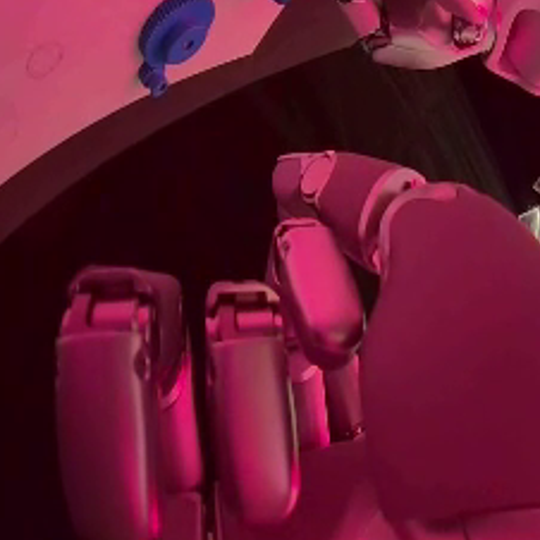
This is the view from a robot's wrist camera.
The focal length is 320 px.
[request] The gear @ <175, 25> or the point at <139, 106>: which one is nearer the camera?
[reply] the gear @ <175, 25>
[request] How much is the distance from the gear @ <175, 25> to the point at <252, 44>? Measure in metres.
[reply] 0.173 metres
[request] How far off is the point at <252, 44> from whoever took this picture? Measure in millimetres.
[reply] 356 millimetres
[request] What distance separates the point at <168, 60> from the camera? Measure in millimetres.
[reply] 226 millimetres
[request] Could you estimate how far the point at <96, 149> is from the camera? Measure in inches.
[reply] 12.0 inches
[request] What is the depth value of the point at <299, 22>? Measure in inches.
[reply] 15.3 inches
